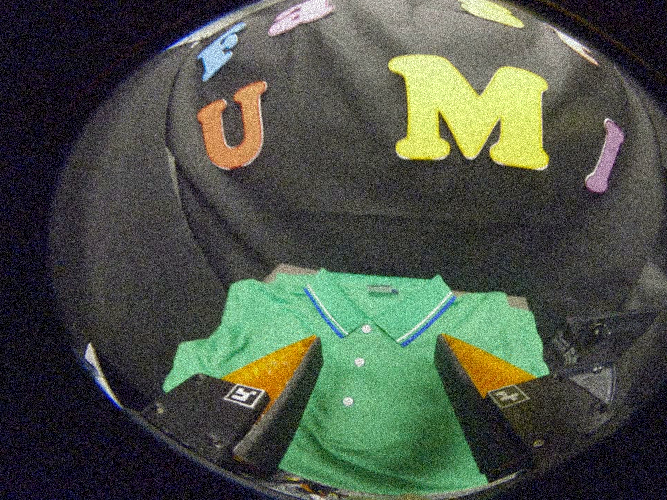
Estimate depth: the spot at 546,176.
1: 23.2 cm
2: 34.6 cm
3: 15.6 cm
2
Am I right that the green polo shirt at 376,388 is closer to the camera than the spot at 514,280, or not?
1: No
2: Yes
2
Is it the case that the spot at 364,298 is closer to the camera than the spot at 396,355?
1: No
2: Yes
1
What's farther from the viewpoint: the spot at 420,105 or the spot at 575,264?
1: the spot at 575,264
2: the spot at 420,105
1
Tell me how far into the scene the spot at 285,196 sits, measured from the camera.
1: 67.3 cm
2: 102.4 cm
1
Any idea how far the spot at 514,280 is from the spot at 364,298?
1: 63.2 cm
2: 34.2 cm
1
